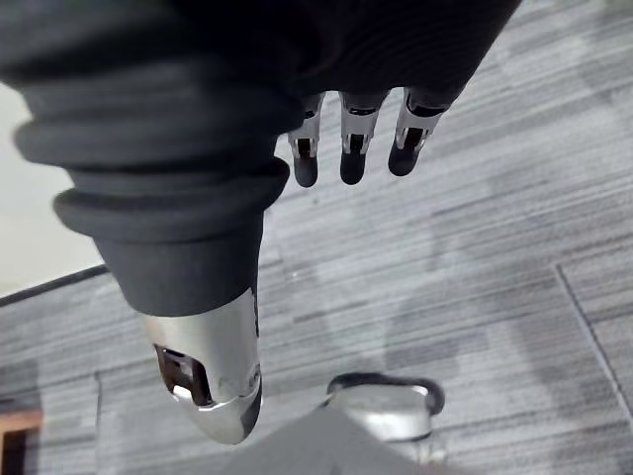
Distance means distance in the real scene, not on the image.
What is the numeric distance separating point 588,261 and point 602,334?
0.12 meters

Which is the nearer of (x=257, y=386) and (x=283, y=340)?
(x=257, y=386)

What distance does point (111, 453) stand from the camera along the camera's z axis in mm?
619

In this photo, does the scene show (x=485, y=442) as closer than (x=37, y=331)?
Yes

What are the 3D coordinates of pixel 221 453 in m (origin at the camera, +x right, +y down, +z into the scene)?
(-0.167, 0.386, 0.560)

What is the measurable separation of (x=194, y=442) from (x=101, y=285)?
45.4 cm

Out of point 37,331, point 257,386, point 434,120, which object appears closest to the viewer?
point 257,386

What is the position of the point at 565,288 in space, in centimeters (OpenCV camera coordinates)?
(42.8, 6.7, 49.8)

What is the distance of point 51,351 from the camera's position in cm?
73.6

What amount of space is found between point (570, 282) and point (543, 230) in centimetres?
9.9

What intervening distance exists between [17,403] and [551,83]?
141.9 cm

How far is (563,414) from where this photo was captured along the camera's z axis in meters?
0.45

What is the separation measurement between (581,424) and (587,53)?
0.71 metres

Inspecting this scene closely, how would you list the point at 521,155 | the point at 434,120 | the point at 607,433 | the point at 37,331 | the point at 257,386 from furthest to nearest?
the point at 37,331 > the point at 521,155 > the point at 607,433 > the point at 434,120 > the point at 257,386

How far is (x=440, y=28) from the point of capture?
2.39 inches

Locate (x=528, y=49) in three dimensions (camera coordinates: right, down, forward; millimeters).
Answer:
(477, -433, 643)

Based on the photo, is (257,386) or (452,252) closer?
(257,386)

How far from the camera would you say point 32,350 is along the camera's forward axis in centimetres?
75.4

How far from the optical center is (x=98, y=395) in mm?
666

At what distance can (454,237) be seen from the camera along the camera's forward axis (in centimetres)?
57.0

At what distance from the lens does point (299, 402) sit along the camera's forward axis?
0.55m

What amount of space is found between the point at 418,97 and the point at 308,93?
54mm

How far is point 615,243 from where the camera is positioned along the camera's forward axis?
0.50m
